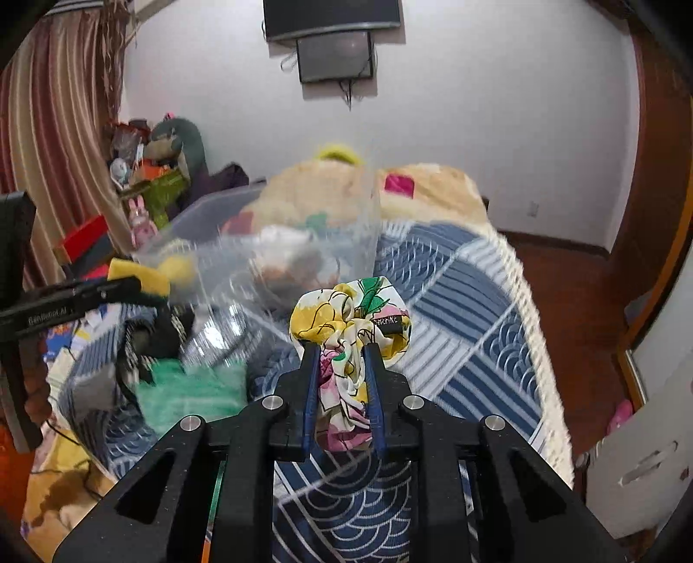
How far is the floral scrunchie from where the picture was taken (millimeters)? Digits only.
128
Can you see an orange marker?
no
farther from camera: point 567,248 or the blue patterned bedspread located at 468,303?
point 567,248
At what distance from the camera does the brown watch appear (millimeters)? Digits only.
no brown watch visible
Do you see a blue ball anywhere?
no
Can you measure point 552,409 to point 361,154 (millimeters)? Digits only.
1547
